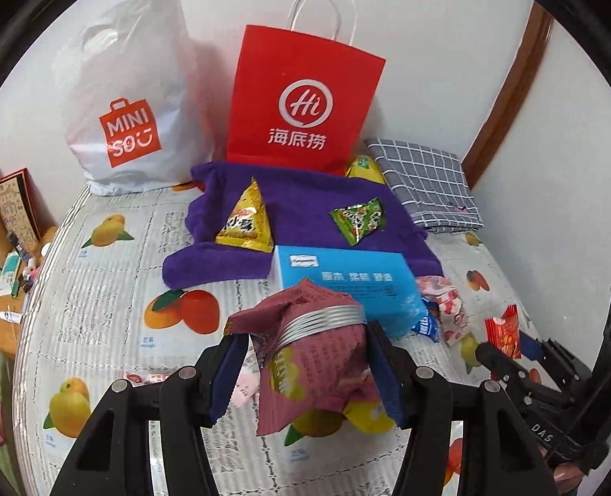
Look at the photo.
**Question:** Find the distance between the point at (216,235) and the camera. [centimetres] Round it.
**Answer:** Around 29 centimetres

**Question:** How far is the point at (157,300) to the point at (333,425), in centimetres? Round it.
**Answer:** Around 22 centimetres

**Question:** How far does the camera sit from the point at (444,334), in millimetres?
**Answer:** Around 281 millimetres

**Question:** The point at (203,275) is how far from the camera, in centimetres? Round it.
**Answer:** Around 25 centimetres

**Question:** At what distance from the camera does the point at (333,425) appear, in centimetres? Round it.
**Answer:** Around 18 centimetres

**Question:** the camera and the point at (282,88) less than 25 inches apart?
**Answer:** Yes

